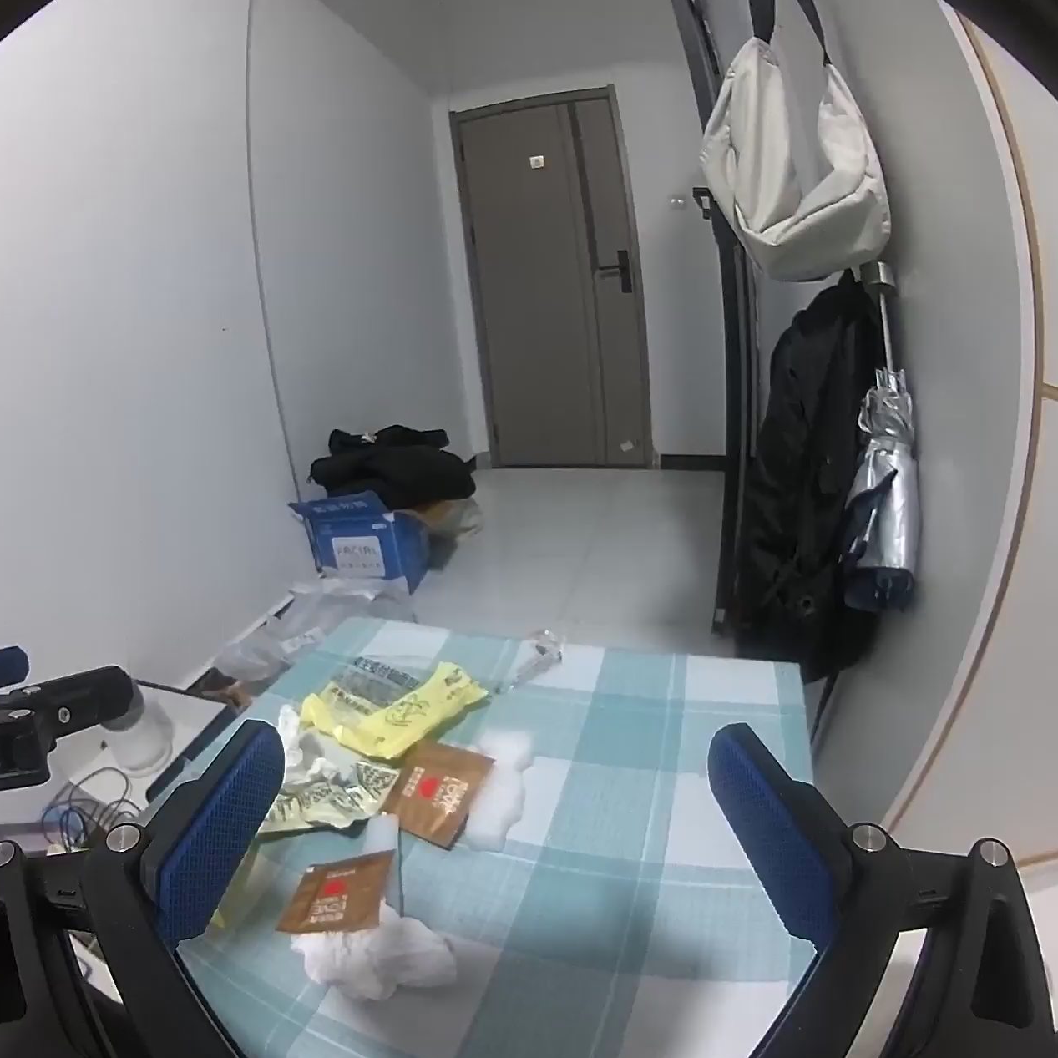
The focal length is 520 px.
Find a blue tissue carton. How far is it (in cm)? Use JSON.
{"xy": [357, 539], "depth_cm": 136.9}
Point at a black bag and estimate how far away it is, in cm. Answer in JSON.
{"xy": [788, 615], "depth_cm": 44.8}
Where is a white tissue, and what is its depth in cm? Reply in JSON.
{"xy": [367, 964], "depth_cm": 18.2}
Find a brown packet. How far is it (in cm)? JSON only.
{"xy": [441, 780], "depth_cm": 29.0}
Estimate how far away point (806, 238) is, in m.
0.315
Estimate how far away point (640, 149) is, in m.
1.655
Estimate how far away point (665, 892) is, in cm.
22.2
